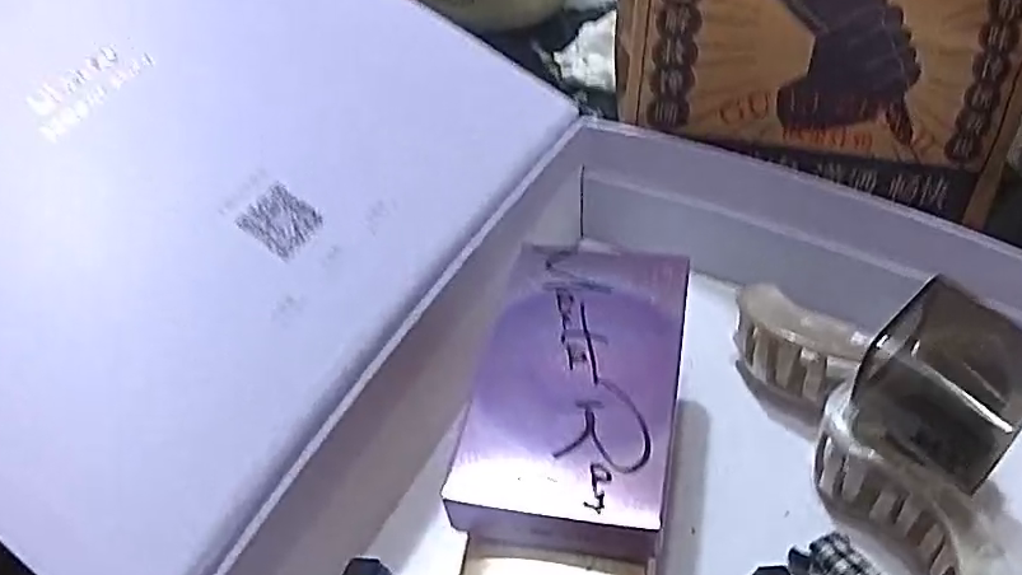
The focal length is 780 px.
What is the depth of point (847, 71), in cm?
24.2
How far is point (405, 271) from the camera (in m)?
0.210
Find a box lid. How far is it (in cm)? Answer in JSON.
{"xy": [57, 138], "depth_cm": 18.4}
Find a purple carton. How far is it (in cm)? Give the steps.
Position in the image: (560, 459)
Edge pixels: (474, 387), (675, 410)
Span in the image = √((675 - 474)² + (410 - 387)²) = 202 px
Actual span ≈ 4.9 cm
Depth = focal length · actual span / span in the image = 780 · 4.9 / 202 = 18.9 cm
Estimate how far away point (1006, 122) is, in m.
0.244
